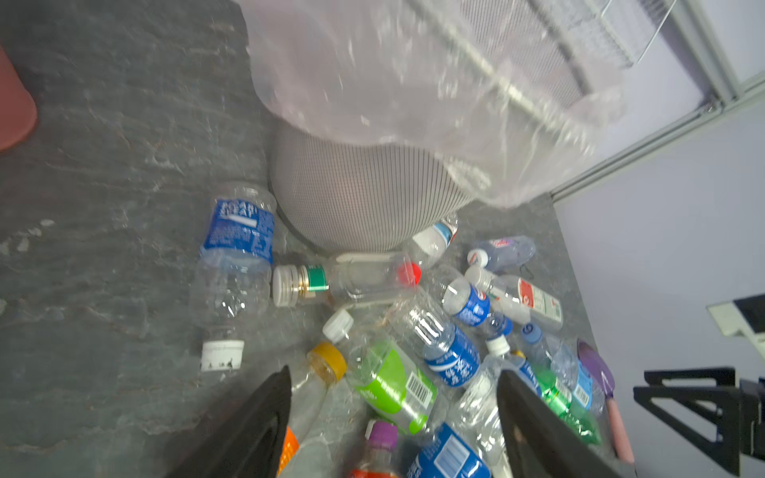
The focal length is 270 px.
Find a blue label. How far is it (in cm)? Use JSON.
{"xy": [243, 224], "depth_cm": 25.5}
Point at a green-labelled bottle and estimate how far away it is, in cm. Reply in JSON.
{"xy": [556, 394], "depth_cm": 41.5}
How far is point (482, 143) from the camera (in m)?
0.151
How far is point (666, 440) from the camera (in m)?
0.575
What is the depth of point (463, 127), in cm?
14.3
